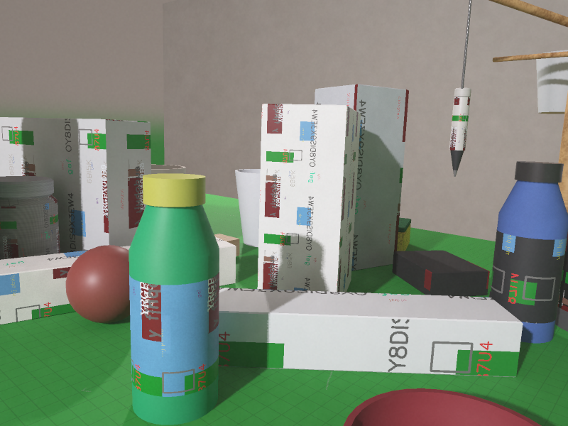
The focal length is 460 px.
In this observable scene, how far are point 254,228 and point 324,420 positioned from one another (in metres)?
0.361

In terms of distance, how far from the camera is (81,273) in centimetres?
31.5

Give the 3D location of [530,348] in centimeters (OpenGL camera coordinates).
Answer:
(17.2, -9.5, -32.0)

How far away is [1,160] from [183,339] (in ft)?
1.223

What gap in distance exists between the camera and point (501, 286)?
33.7 centimetres

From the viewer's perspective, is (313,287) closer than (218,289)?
No

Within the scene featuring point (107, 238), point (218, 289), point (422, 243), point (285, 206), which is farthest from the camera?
point (422, 243)

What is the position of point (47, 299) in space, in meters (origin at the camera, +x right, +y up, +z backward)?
(-0.177, -0.065, -0.344)

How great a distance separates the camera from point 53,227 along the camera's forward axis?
413 mm

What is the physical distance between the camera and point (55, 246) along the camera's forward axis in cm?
41.7

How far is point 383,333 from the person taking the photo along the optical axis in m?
0.276

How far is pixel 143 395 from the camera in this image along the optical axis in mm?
224

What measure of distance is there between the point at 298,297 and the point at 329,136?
0.387 feet

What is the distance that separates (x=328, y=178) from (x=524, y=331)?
178 mm

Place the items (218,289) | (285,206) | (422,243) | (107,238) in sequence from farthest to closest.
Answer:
(422,243) > (107,238) > (285,206) > (218,289)

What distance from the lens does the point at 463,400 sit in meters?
0.211

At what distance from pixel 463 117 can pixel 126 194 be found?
1.148 ft

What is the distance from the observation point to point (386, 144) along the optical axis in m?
0.489

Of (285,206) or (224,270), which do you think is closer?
(285,206)

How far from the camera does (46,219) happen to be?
0.404m

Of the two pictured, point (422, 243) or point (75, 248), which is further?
point (422, 243)

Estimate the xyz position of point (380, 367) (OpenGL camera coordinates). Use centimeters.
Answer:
(5.8, -9.4, -27.9)

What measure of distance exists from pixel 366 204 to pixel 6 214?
0.335 metres
